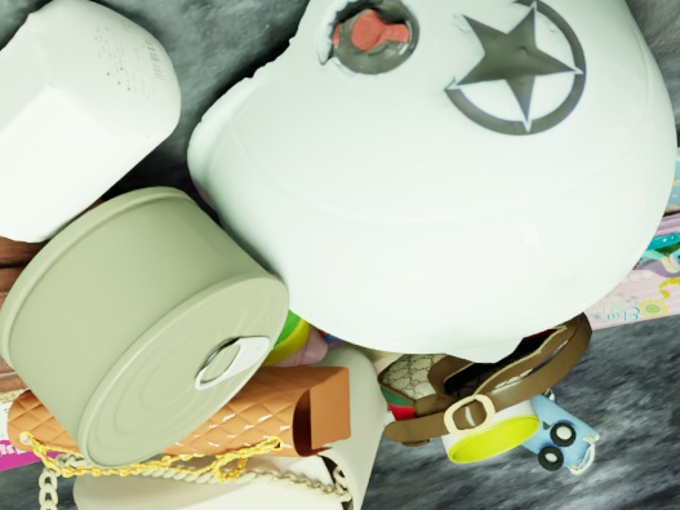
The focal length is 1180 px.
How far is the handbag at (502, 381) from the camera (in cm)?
84.3
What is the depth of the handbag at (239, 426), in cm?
70.5
